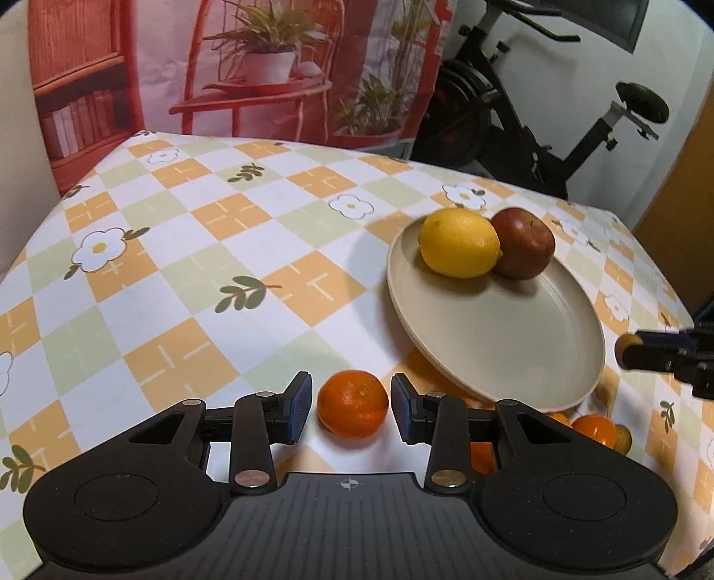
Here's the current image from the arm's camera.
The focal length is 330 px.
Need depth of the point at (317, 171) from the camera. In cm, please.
35.2 cm

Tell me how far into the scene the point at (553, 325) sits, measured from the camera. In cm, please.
25.0 cm

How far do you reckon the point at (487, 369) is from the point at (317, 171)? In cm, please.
27.1 cm

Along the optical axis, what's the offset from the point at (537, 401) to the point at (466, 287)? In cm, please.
6.7 cm

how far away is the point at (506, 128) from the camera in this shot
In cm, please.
103.6 cm

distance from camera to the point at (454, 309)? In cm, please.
24.1 cm

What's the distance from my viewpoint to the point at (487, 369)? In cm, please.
21.1 cm

